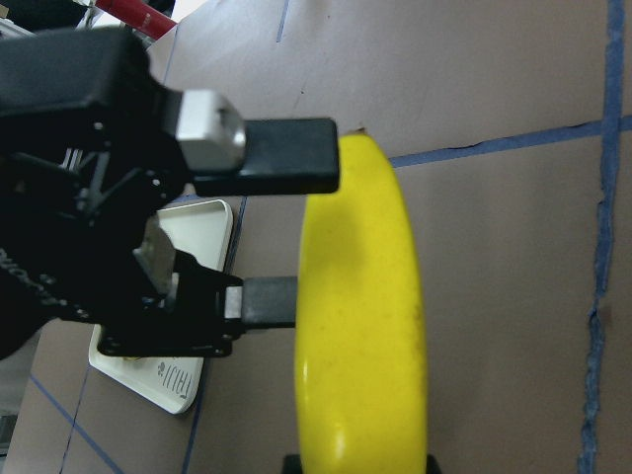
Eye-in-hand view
Less than 80 centimetres from the camera: is that where the point at x=249, y=422 is? (yes/no)

yes

Give me the range from the camera to the point at x=170, y=34.

97.0 centimetres

What's the distance from my viewpoint to the point at x=419, y=38?

41.6 centimetres

What distance is the point at x=551, y=112 from the camera at?

30.5 centimetres

Checking: how far is the point at x=373, y=119 from my camera right now?

43.2 centimetres

Please tell me the depth of the point at x=57, y=73 as seen from the camera.

11.6 centimetres

Quick one: depth of the point at x=280, y=290?

22.5 centimetres

